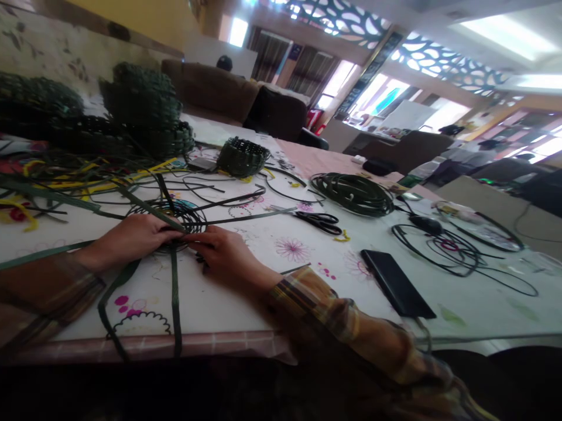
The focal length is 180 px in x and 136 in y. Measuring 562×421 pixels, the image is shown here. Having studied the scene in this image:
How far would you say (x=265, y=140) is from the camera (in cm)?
103.7

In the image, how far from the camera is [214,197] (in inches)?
17.14

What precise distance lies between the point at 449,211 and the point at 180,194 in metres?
1.161

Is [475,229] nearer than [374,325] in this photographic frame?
No

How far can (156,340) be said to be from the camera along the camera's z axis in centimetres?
17.6

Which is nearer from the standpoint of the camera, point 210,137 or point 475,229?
point 210,137

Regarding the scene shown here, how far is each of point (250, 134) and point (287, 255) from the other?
3.202ft

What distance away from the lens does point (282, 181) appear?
2.152ft

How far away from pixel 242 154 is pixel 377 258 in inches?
18.78

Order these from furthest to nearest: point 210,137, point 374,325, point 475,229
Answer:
point 475,229 > point 210,137 > point 374,325

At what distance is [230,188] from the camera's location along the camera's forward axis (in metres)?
0.494

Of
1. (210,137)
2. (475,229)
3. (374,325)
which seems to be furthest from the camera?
(475,229)

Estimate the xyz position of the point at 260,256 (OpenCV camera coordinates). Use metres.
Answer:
(-0.041, 0.114, 0.340)

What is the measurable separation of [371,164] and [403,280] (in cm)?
94.4

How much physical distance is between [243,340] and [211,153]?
0.693 meters

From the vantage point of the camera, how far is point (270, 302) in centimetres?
23.5

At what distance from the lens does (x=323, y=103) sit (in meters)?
5.403

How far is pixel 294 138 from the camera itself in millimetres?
1736

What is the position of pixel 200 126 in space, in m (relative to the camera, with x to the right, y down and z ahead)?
(-0.364, -0.508, 0.773)

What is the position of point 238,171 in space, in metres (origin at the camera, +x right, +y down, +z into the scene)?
(-0.132, -0.157, 0.542)

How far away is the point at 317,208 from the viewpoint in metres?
0.578

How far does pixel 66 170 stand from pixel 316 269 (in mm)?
568
